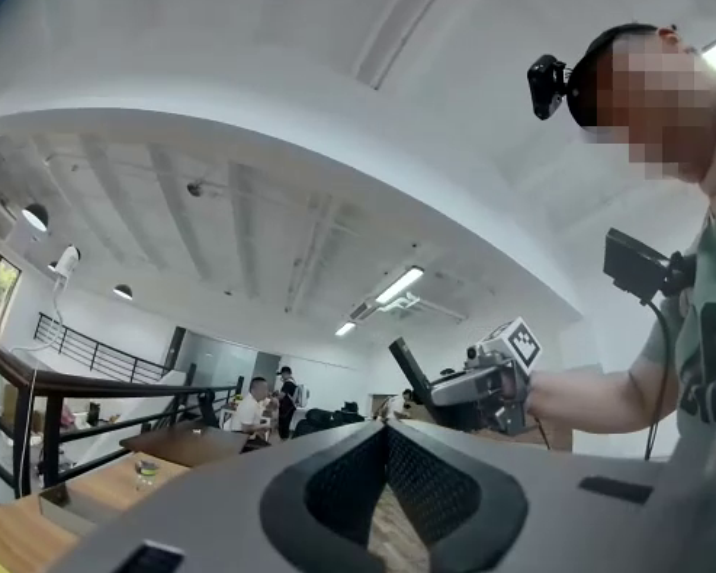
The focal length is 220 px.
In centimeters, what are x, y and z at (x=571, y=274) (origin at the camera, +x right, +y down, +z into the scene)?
(234.8, -19.6, 180.7)

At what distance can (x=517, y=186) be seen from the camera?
1767 millimetres

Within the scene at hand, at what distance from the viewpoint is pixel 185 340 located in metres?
5.54

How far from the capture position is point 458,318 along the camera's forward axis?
3546 mm

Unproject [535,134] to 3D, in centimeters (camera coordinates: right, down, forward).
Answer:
(159.4, -149.5, 148.2)

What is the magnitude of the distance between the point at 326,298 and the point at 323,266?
125.5 cm

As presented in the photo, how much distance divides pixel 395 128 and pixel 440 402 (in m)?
1.67

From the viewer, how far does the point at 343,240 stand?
3.44m

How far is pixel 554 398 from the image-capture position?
0.720 feet

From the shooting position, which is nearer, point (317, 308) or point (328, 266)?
point (328, 266)

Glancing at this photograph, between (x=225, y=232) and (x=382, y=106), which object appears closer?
(x=382, y=106)

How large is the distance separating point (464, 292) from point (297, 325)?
15.078 feet

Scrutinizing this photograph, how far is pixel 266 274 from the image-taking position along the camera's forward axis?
16.183 ft

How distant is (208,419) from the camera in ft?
6.19

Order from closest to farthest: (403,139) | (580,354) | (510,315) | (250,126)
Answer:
(250,126)
(403,139)
(580,354)
(510,315)

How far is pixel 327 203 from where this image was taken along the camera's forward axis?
2823mm

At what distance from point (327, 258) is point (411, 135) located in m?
2.76

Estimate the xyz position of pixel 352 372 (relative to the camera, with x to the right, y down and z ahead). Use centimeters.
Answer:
(-19.8, 250.9, 613.9)

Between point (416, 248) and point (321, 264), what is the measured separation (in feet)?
5.86

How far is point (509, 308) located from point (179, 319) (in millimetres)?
7602

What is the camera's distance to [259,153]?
919 mm

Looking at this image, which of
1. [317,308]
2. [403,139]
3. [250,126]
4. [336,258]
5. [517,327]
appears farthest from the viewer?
[317,308]

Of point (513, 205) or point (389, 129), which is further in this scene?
point (513, 205)
